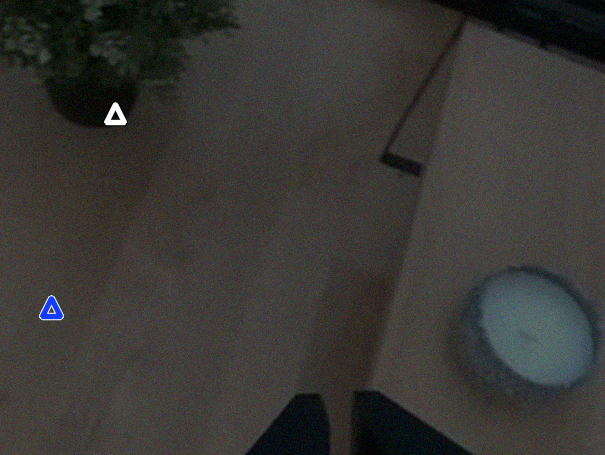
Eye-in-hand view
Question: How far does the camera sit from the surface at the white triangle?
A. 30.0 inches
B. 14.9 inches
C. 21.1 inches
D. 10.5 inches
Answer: C

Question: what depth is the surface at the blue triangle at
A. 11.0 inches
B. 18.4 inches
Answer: B

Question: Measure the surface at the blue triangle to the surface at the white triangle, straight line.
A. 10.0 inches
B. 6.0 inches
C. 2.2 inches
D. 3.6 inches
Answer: B

